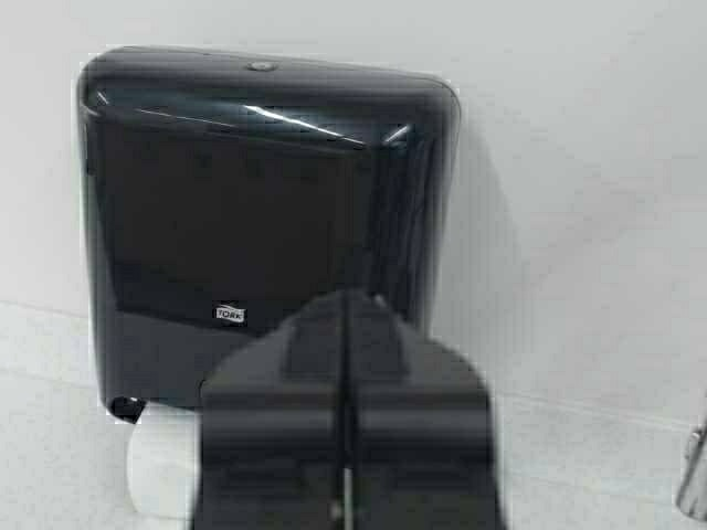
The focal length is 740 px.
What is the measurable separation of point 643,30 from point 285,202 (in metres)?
0.332

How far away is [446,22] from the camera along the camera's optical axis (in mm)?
638

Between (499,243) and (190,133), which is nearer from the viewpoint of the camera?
(190,133)

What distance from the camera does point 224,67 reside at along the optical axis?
1.941 feet

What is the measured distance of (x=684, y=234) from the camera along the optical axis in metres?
0.668

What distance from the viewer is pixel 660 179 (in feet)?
2.141

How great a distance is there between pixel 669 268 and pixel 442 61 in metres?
0.286

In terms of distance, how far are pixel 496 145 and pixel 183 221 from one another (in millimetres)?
291

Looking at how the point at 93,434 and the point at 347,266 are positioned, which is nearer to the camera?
the point at 347,266

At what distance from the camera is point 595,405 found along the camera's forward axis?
0.762 m

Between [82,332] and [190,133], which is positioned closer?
[190,133]

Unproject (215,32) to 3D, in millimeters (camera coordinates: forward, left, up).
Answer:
(683, 128, 238)

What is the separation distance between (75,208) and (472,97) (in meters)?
0.439

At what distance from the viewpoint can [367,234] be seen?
557mm

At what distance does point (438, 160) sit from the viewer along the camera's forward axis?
0.561m

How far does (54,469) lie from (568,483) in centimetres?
54.2

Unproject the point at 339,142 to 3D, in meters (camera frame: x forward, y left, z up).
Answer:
(0.537, 0.010, 0.106)

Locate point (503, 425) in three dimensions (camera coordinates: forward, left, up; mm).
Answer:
(770, -157, -145)

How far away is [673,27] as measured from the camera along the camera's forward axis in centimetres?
60.1

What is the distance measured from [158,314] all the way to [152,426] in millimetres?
117

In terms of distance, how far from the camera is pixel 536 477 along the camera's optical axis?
0.795m
